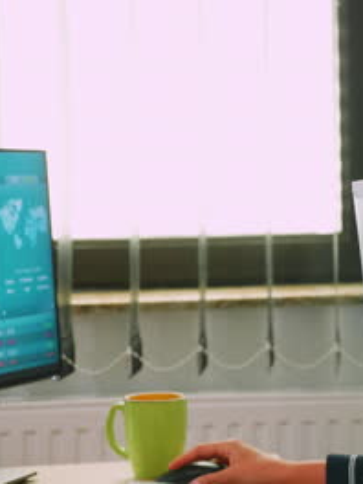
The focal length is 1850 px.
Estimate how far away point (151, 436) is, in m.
1.994
